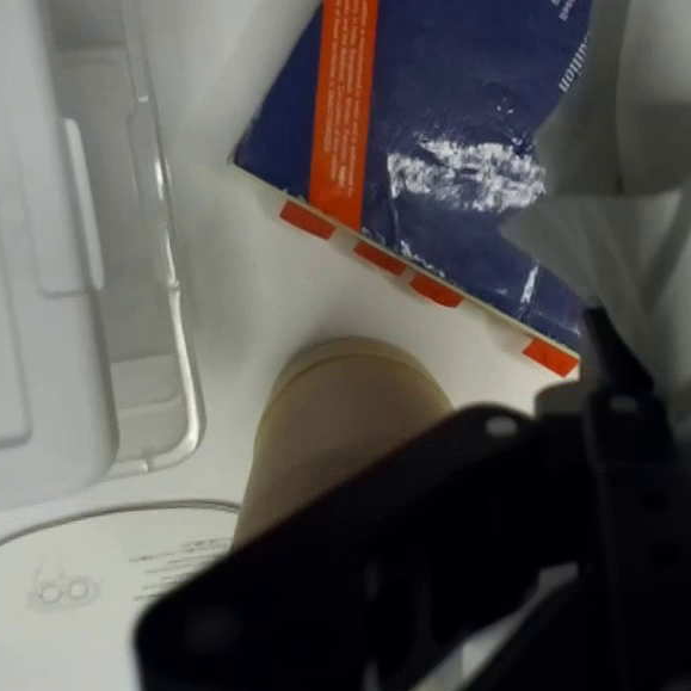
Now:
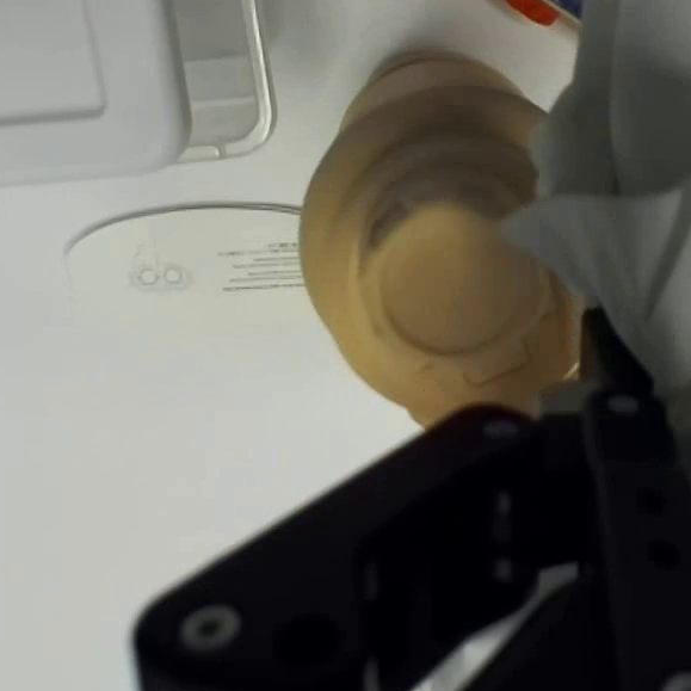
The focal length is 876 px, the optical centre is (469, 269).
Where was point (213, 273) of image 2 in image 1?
[123, 583]
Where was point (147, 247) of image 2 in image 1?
[52, 562]
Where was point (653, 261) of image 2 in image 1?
moved
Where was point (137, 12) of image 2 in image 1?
[68, 340]
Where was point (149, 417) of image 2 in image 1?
out of view
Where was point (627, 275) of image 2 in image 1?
moved
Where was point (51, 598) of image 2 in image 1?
out of view
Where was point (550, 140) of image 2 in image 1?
moved
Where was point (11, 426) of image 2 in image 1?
out of view
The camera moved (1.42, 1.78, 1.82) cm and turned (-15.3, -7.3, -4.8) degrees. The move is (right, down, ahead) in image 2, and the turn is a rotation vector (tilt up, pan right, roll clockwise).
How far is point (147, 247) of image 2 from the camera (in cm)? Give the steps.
In image 1: (52, 562)
Lens distortion: small
With the camera's turn undone = (52, 562) rotated by (15.3, 7.3, 4.8) degrees = (186, 282)
Disparity in x = 186 - 147 = 39 px
Pixels from centre = 186 - 469 = -283 px
Depth = (focal length · move right - pixels from centre · move ahead) / disparity = (876 · 1.42 - (-283) · 1.82) / 39 = (1243.92 - (-515.06)) / 39 = 1758.98 / 39 = 45.1 cm
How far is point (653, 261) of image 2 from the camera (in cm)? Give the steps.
In image 1: it moved, so can't triangulate
Estimated depth ≈ 14.1 cm
